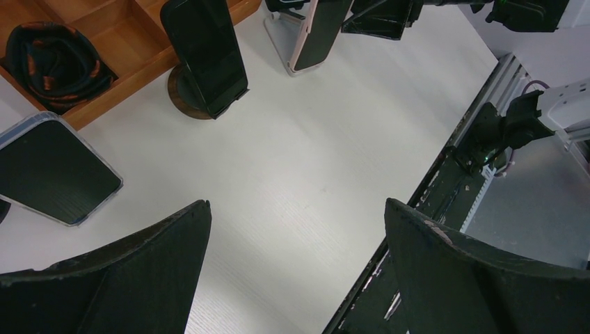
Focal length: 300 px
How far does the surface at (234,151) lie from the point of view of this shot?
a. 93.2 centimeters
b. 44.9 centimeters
b
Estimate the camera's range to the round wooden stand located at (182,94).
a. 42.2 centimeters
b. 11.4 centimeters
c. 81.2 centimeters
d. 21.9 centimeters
a
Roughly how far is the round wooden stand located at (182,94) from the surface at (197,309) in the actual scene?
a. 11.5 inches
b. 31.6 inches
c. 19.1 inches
a
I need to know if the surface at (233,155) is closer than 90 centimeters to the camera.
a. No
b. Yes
b
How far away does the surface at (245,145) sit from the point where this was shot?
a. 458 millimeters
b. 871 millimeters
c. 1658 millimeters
a
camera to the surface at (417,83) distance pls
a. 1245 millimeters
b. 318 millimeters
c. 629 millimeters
c
